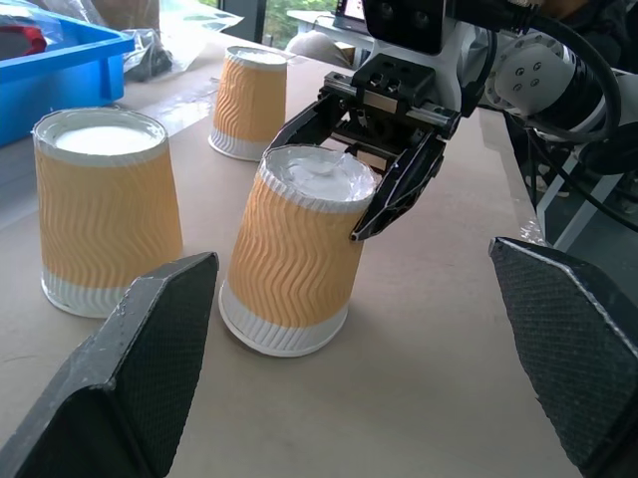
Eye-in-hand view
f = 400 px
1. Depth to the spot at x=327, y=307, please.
The spot at x=327, y=307 sits about 190 mm away.
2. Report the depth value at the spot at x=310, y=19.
It's about 1432 mm away.
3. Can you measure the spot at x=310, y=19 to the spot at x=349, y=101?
Around 1431 mm, point to point.
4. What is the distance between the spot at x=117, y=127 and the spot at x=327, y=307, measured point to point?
Roughly 133 mm in a straight line.
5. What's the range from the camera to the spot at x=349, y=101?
Around 207 mm.
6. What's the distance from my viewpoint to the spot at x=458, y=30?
I'd say 186 mm.
